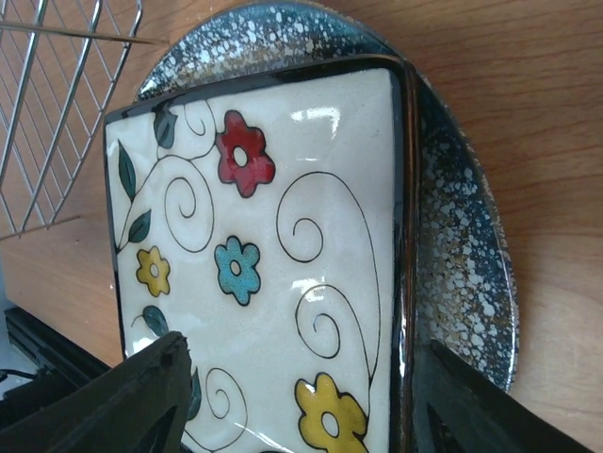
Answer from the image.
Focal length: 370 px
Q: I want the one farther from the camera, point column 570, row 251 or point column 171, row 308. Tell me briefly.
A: Farther: point column 171, row 308
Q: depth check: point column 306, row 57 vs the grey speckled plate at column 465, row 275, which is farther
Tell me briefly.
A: It would be point column 306, row 57.
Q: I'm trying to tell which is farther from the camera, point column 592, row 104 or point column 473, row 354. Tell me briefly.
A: Point column 473, row 354 is farther.
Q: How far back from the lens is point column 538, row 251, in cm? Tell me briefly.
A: About 13.2 cm.
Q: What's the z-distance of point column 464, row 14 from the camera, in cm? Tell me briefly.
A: Its depth is about 13.5 cm.
